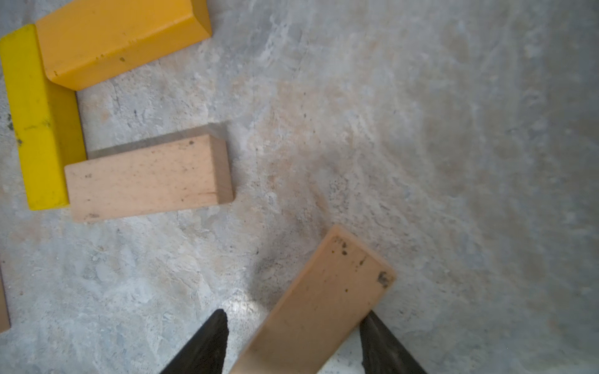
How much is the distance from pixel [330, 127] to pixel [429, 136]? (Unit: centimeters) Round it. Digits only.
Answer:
4
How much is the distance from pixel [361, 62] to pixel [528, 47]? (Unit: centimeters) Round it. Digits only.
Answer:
6
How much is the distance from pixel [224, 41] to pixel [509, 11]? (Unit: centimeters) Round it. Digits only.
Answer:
12
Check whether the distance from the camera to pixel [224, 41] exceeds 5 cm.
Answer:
Yes
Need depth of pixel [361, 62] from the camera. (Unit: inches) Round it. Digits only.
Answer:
4
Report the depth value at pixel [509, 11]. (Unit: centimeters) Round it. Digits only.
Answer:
8
